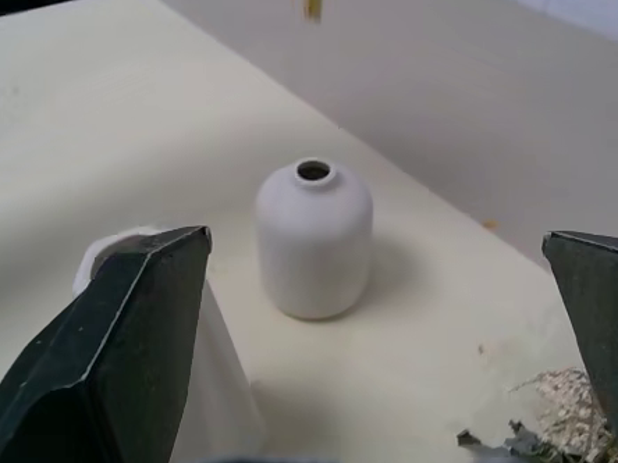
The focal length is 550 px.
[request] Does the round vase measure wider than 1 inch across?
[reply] Yep
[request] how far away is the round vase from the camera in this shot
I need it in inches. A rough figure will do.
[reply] Approximately 12 inches
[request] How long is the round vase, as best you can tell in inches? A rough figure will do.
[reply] Approximately 4 inches
